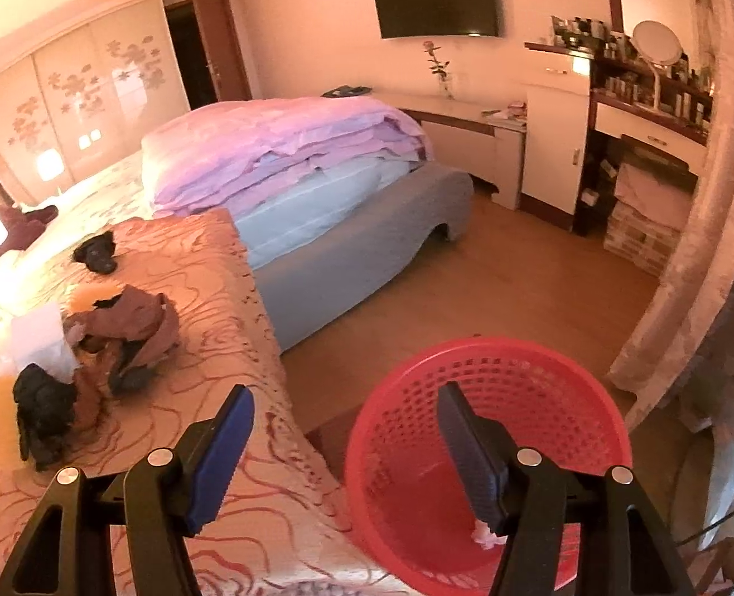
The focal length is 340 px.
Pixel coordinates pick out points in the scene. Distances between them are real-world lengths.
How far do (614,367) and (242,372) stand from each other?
88.3 cm

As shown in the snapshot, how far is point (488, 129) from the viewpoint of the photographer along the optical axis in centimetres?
137.6

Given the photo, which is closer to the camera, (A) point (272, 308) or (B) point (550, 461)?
(B) point (550, 461)

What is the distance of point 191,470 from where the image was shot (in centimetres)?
6.7

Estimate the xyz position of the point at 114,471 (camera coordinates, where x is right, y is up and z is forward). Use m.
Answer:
(-0.161, -0.112, 0.155)

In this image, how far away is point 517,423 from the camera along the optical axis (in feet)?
0.943

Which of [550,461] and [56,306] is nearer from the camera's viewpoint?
[550,461]

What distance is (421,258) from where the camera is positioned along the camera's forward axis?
1.258 meters

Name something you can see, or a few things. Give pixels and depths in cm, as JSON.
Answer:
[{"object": "patterned orange bedspread", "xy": [216, 295], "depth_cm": 27.8}]

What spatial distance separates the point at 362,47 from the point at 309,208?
2071mm

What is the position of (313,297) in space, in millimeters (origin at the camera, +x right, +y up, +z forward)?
(-153, 2, 971)

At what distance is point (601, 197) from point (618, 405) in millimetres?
939

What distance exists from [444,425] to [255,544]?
11.5 centimetres

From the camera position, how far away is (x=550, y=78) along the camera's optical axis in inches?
38.32

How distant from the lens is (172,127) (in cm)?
151.7

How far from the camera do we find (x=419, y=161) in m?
1.183

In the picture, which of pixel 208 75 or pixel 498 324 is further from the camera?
pixel 208 75

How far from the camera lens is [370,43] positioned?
2.050m
